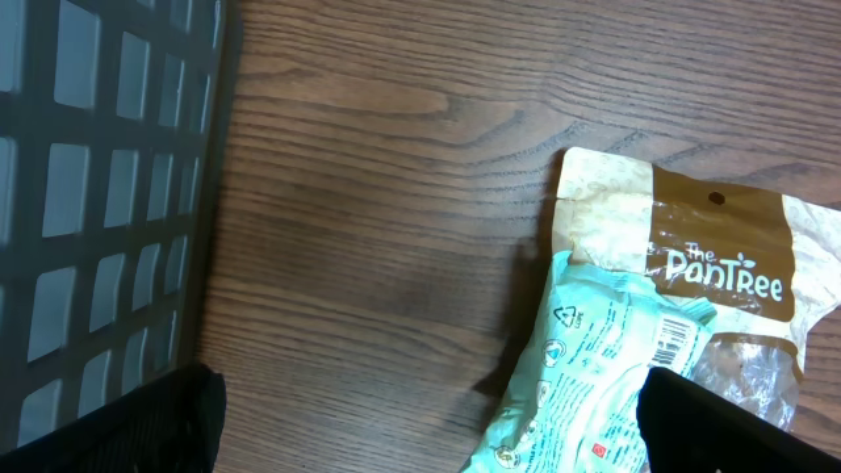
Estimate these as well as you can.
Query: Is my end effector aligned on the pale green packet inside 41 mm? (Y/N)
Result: N
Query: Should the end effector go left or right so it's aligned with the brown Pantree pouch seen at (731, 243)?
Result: right
